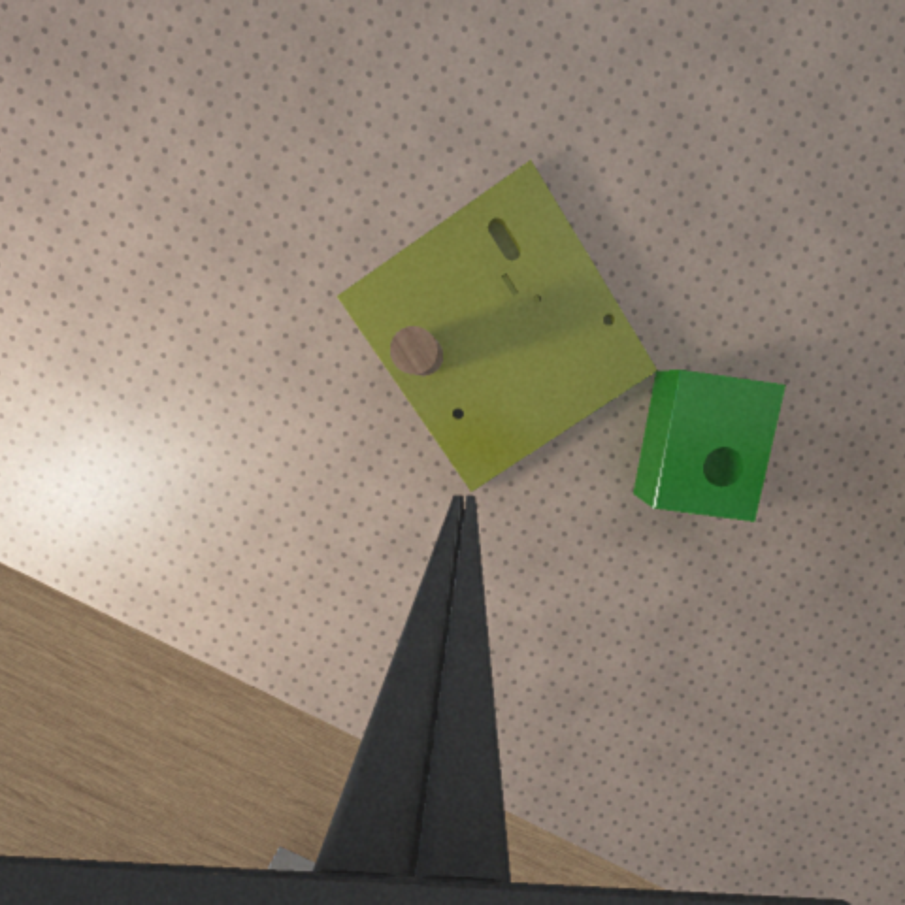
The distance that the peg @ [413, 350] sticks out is 5.4 cm.
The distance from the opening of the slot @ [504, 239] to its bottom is 1.1 cm.
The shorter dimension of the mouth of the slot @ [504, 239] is 1.3 cm.
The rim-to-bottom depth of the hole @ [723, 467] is 2.0 cm.
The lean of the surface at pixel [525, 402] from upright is 90 degrees.
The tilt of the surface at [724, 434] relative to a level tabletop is 0 degrees.
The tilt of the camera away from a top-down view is 9 degrees.
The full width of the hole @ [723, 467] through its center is 2.9 cm.
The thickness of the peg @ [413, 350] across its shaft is 3.0 cm.
